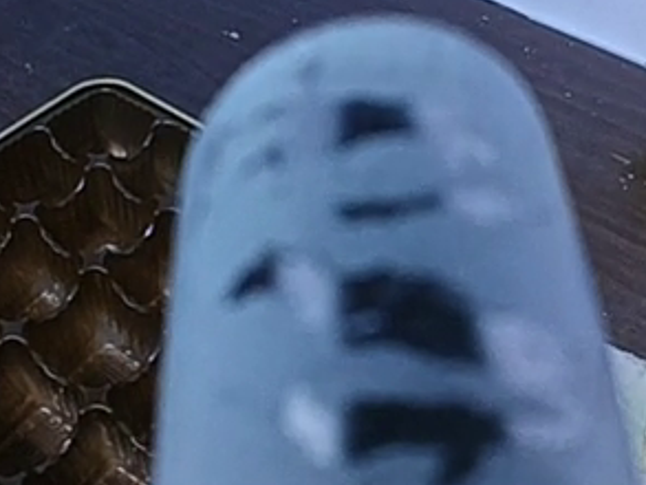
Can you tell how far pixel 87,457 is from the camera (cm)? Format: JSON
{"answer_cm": 25.7}
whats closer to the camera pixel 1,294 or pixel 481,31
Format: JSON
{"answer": "pixel 1,294"}
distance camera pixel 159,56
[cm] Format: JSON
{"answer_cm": 47.0}
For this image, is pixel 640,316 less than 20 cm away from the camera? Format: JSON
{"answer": false}
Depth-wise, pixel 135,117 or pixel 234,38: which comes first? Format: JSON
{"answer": "pixel 135,117"}
